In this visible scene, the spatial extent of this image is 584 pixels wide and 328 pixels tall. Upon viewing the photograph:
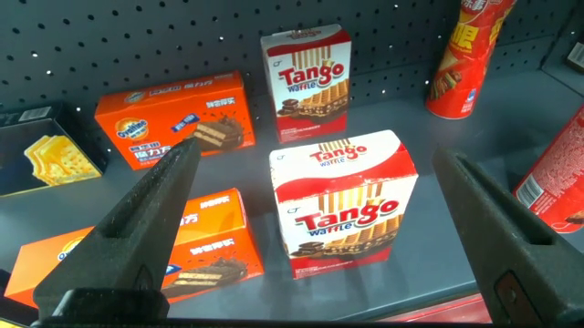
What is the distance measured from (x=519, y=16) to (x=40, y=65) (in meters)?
0.64

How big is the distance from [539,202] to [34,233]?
0.57 meters

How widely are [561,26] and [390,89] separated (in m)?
0.29

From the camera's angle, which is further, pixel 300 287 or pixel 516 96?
pixel 516 96

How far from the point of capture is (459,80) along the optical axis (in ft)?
1.27

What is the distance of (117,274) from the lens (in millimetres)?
70

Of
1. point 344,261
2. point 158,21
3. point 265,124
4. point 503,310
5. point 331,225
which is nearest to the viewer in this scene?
point 503,310

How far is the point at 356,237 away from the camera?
0.25 meters

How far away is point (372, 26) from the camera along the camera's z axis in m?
0.39

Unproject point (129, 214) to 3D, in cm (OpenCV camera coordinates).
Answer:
(-4.7, 1.3, 8.6)

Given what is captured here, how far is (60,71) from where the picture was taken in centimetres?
34.0

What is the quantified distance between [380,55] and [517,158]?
0.23m

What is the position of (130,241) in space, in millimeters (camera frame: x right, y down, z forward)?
(-42, 19, 78)

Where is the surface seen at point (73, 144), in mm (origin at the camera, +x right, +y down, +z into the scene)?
(-270, -30, 366)

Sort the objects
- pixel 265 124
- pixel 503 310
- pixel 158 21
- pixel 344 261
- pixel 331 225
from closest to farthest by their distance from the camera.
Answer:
pixel 503 310
pixel 331 225
pixel 344 261
pixel 158 21
pixel 265 124

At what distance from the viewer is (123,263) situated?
2.85 inches

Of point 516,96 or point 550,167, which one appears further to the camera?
point 516,96

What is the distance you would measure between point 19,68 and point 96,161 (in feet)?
0.43

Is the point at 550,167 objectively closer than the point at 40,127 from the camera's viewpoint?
Yes

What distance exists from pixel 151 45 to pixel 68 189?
23.0 cm

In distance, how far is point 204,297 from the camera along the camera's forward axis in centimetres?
29.3

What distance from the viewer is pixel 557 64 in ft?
1.67

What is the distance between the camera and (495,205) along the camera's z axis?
0.296 ft
